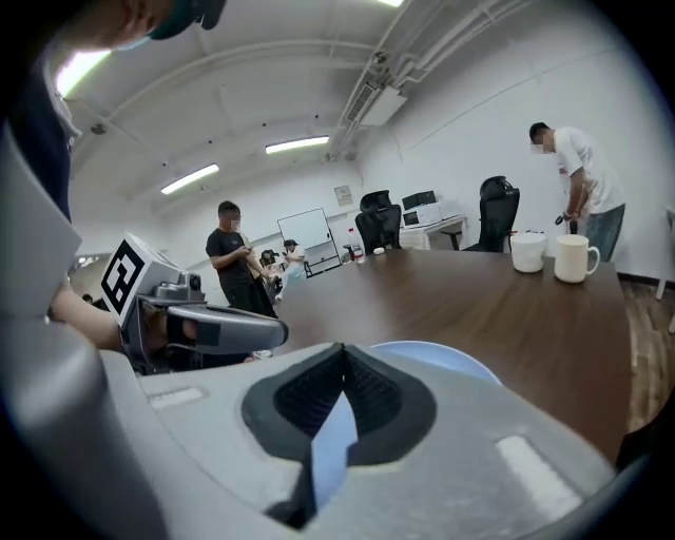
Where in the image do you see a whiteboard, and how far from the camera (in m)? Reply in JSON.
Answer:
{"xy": [303, 229], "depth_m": 4.129}

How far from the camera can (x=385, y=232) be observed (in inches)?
65.28

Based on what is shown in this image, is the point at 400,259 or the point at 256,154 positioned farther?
the point at 256,154

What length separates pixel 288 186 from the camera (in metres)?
4.16

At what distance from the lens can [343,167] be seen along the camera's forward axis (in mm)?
4595

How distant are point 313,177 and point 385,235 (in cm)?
373.2

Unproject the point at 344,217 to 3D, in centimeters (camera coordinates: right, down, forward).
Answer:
(16.2, -144.3, 464.5)

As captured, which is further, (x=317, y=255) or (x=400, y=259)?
(x=317, y=255)

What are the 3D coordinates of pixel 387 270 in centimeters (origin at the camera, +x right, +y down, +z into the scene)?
(22.5, 2.0, 72.1)

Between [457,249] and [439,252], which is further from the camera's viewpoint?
[457,249]

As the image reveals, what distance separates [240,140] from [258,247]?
2.59m

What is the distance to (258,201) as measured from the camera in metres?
3.95

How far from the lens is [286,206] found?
4.17 meters

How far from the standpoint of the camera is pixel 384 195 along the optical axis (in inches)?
58.41

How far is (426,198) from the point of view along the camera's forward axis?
2.48 m

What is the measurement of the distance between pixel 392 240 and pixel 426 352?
166.8 centimetres

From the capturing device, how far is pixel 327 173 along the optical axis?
14.637 feet

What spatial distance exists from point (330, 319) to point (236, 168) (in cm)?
464.6
